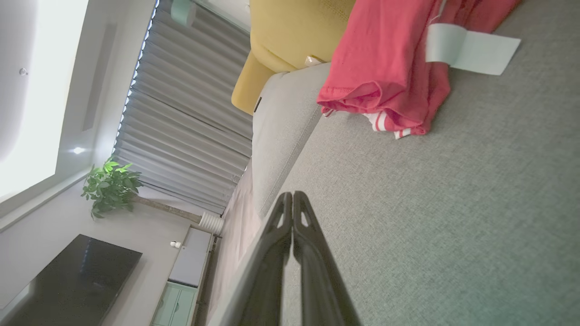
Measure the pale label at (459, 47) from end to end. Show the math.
Real span ≈ 5.5 cm
Opposite edges: (426, 40), (511, 59)
Span in the image = √((511 − 426)² + (59 − 40)²) = 87 px
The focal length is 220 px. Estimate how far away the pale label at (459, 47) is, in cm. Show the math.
Depth = focal length × real span ÷ span in the image = 220 × 5.5 ÷ 87 = 13.9 cm
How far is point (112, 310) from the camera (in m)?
2.076
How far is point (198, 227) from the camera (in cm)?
322.2
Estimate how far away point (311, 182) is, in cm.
32.0
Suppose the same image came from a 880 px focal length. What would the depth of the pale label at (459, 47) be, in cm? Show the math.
Depth = focal length × real span ÷ span in the image = 880 × 5.5 ÷ 87 = 55.6 cm
